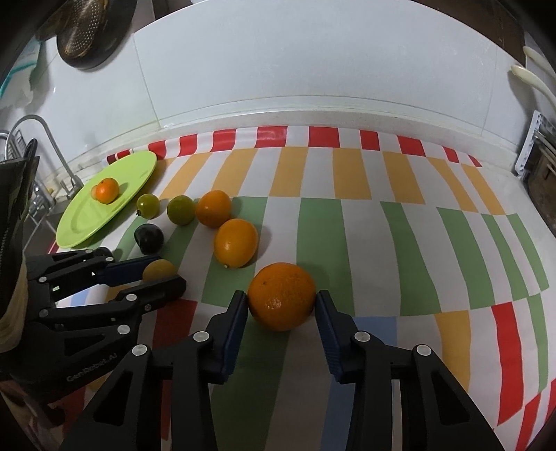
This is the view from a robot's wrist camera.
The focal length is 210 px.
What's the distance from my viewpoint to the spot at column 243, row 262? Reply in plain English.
The camera sees the spot at column 243, row 262 at a depth of 14.9 cm.

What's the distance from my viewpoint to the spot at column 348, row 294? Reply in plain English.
The camera sees the spot at column 348, row 294 at a depth of 13.7 cm.

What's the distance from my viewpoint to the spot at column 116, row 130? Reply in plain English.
The camera sees the spot at column 116, row 130 at a depth of 29.4 cm.

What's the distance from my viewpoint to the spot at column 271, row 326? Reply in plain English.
The camera sees the spot at column 271, row 326 at a depth of 10.9 cm.

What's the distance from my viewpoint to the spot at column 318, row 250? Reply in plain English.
The camera sees the spot at column 318, row 250 at a depth of 16.3 cm.

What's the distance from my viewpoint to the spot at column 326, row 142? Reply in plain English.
The camera sees the spot at column 326, row 142 at a depth of 26.8 cm.

